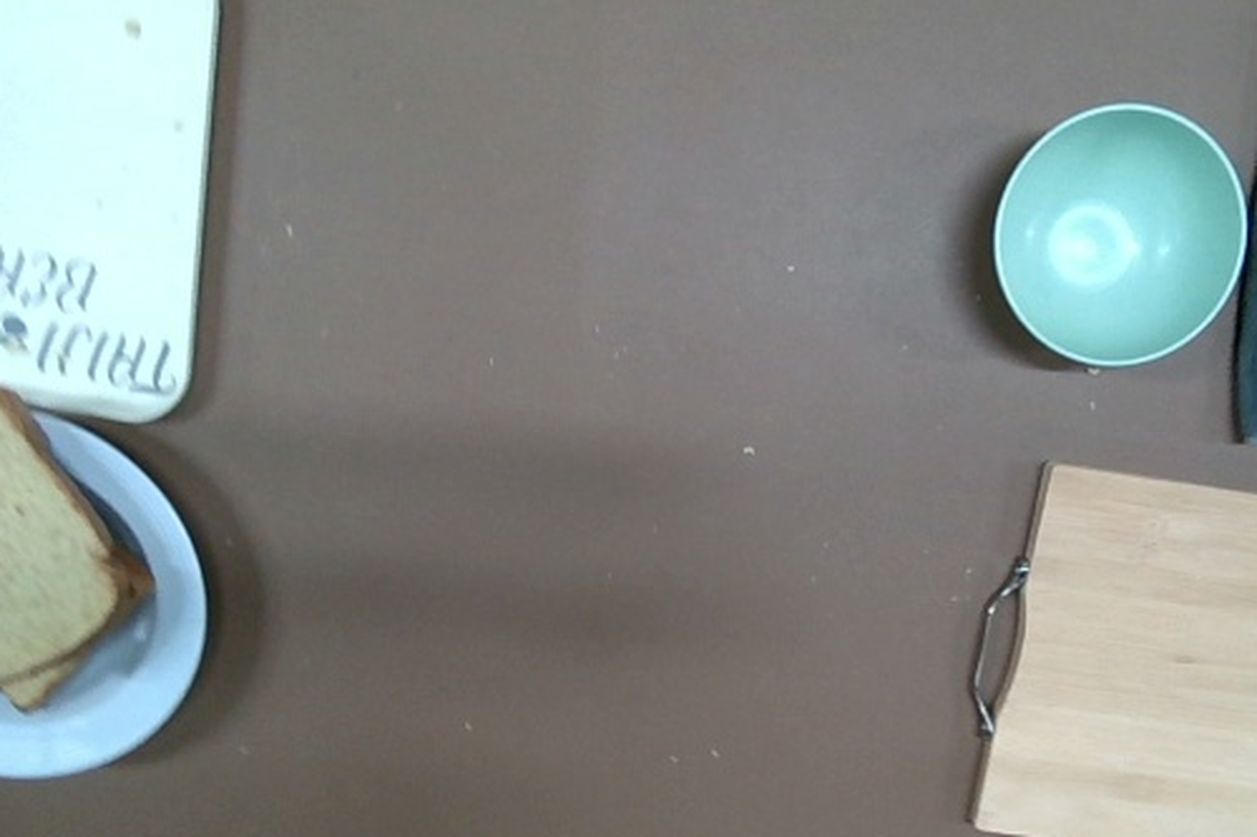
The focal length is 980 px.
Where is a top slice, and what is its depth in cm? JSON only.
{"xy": [36, 586], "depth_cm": 52.6}
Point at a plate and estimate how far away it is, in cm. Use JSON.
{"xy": [137, 677], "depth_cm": 57.6}
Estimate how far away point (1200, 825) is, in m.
0.616
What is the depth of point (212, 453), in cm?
57.8
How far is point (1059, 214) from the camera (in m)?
0.545
